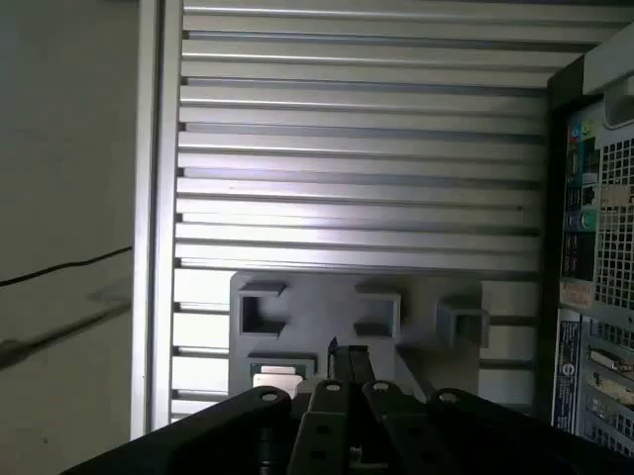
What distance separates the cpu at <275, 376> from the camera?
~32.7 cm

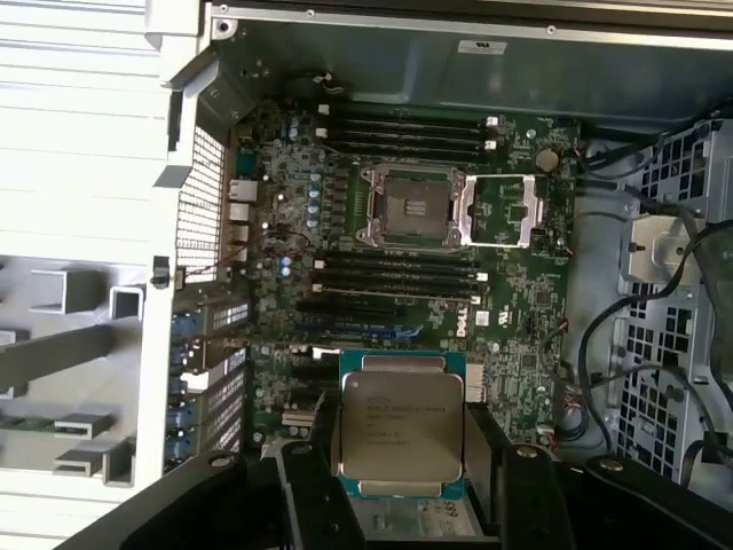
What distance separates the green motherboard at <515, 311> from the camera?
~41.3 cm

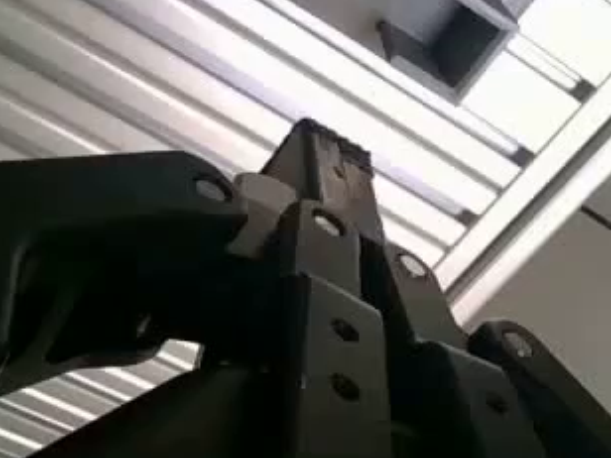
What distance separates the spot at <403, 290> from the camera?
~11.7 cm

